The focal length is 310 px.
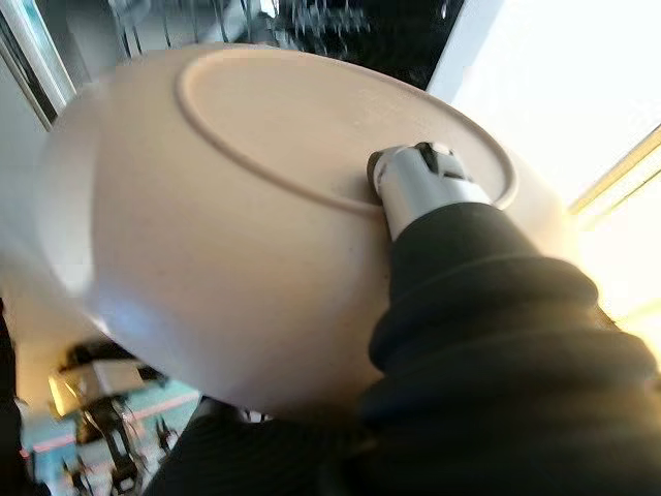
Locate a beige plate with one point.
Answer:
(239, 228)

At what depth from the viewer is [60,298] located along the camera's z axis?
1.38 metres

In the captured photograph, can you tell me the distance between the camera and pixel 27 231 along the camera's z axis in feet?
3.51

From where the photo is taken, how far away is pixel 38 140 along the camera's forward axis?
857 mm

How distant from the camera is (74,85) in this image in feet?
1.30
